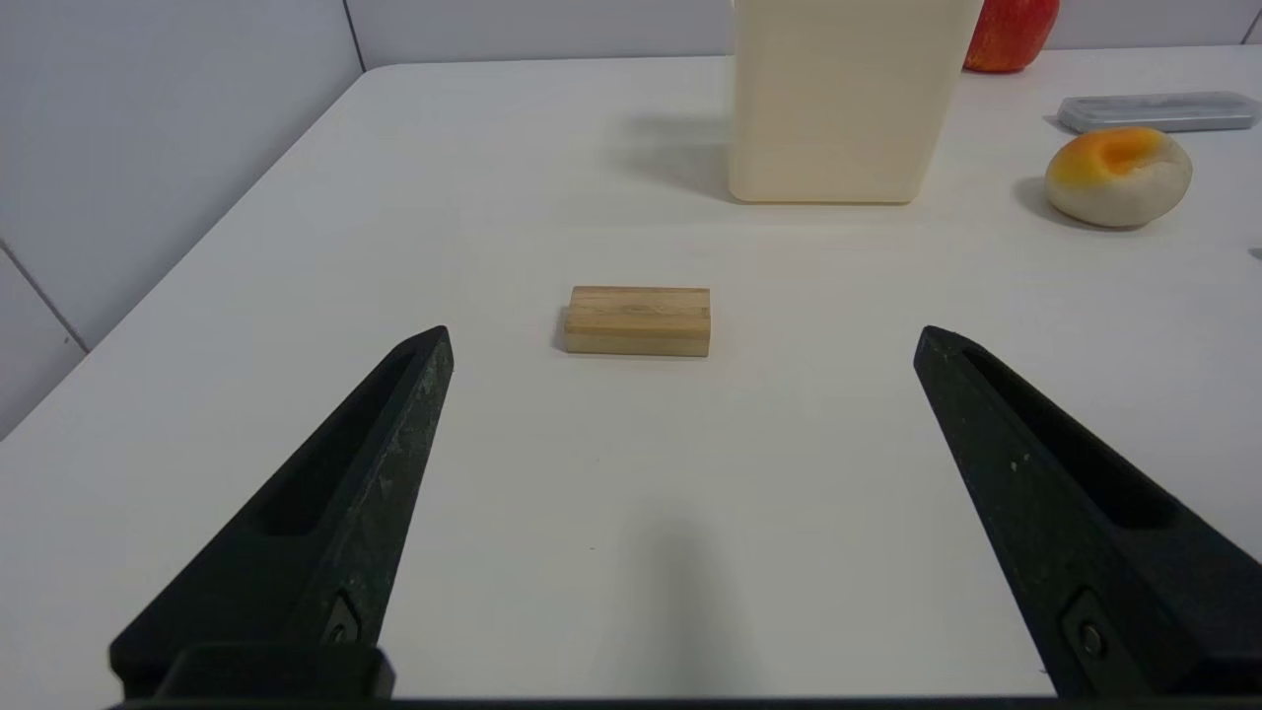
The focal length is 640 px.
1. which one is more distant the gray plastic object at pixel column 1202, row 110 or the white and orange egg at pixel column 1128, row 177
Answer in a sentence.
The gray plastic object is more distant.
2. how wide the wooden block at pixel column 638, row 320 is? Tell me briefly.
Somewhere near 3.1 centimeters.
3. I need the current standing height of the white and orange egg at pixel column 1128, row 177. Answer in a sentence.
It's 4.1 centimeters tall.
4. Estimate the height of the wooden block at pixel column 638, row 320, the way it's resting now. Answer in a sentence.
It stands 1.7 centimeters high.
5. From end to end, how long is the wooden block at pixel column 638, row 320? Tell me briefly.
Approximately 6.1 centimeters.
